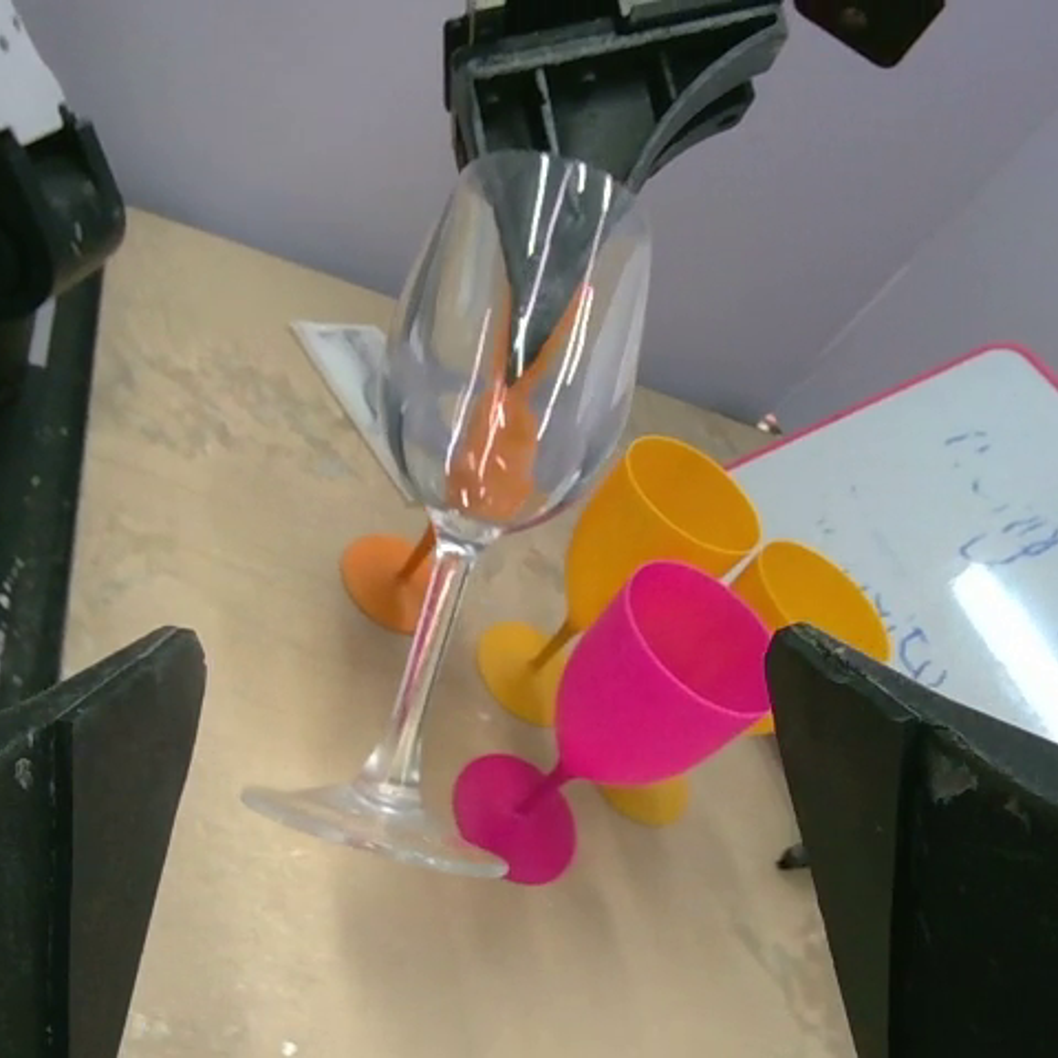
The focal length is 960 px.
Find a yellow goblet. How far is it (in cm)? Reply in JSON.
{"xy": [642, 534], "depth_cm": 46.4}
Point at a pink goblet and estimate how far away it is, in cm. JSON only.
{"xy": [660, 695], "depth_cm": 38.3}
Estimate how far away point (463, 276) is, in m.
0.243
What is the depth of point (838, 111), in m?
0.805
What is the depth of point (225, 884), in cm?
40.6
